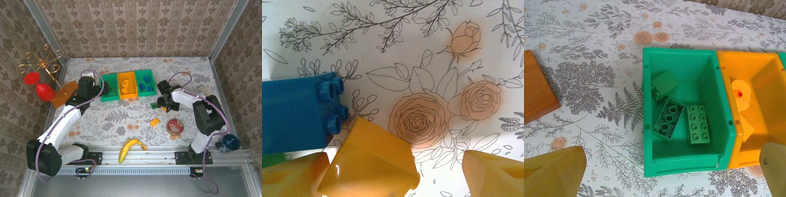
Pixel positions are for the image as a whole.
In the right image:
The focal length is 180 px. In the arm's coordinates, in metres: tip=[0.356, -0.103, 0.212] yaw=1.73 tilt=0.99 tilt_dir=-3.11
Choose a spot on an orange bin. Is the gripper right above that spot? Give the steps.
Orange bin: pixel (775, 102)
Where the gripper would land: (649, 175)
Offset right in the image ≈ 0.216 m
Offset up in the image ≈ 0.114 m
Image right, in the arm's axes = (cos(yaw), sin(yaw)) = (cos(1.73), sin(1.73)) = (-0.159, 0.987)
Image up, in the arm's axes = (-sin(yaw), cos(yaw)) = (-0.987, -0.159)
Move = offset right × image right + offset up × image up = 0.216 × (-0.159, 0.987) + 0.114 × (-0.987, -0.159) = (-0.147, 0.195) m
Goal = tip + move = (0.356, -0.103) + (-0.147, 0.195) = (0.209, 0.092) m
Distance to move = √((-0.147)² + 0.195²) = 0.244 m
Lined up (within 0.02 m)? 0.244 ≥ 0.02, so no
